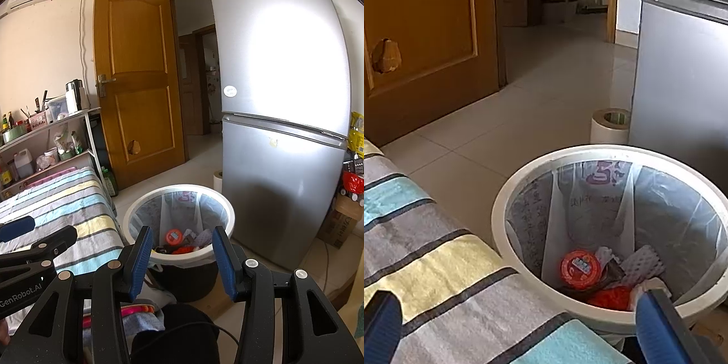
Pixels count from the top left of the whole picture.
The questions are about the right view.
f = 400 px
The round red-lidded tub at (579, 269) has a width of 2.1 in.
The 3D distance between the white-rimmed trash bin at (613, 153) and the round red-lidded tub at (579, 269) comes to 5.6 in.
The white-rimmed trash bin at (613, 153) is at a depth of 17.8 in.
